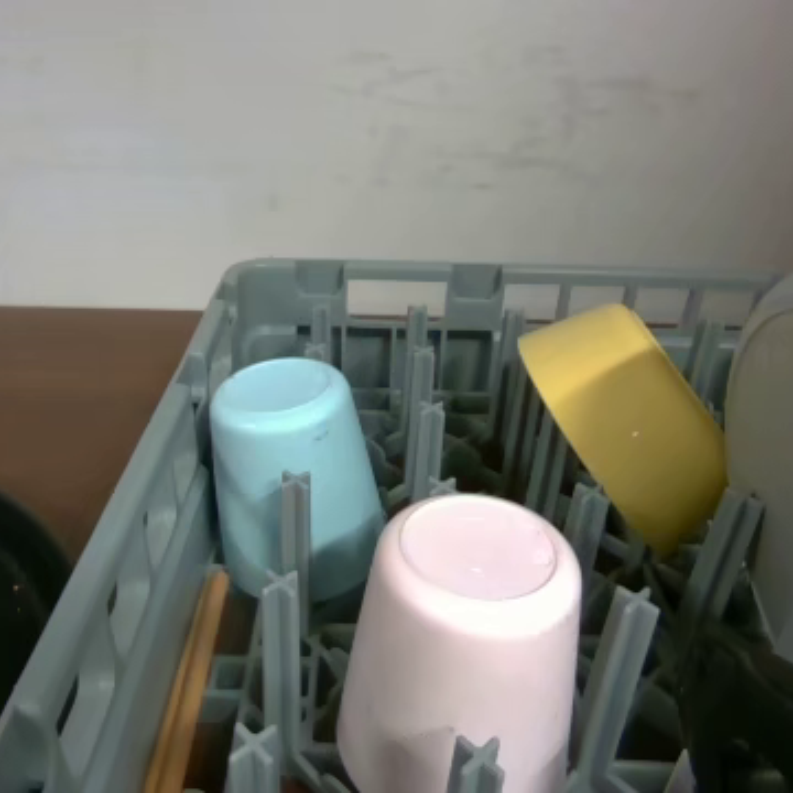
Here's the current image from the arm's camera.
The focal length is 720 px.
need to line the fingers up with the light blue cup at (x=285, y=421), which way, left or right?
Left
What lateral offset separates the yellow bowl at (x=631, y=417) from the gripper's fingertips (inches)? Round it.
5 inches to the right
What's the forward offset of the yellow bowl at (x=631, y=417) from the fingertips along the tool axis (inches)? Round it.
7 inches
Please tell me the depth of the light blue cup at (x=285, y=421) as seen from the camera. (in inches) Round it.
11 inches
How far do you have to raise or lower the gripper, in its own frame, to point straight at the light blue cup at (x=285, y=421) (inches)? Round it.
2 inches down
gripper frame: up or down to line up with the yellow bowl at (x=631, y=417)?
Down
